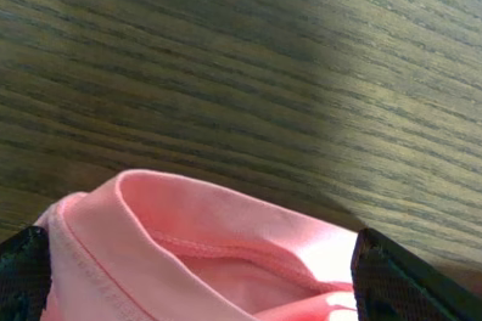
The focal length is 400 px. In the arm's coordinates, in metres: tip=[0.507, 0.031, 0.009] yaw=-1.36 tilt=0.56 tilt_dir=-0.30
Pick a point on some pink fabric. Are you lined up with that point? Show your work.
Pink fabric: pixel (257, 265)
Going straight down, the gripper lands at: (178, 232)
Offset right in the picture: about 0.026 m
Offset up in the picture: about -0.013 m
Picture right, in the arm's axes = (cos(yaw), sin(yaw)) = (cos(-1.36), sin(-1.36)) = (0.209, -0.978)
Picture up, in the arm's axes = (-sin(yaw), cos(yaw)) = (0.978, 0.209)
Move = offset right * picture right + offset up * picture up = 0.026 * (0.209, -0.978) + (-0.013) * (0.978, 0.209) = (-0.007, -0.028) m
Target = tip + move = (0.507, 0.031) + (-0.007, -0.028) = (0.500, 0.003) m
Distance to move = sqrt((-0.007)^2 + (-0.028)^2) = 0.029 m
Lined up (within 0.02 m)? 0.029 >= 0.02, so no
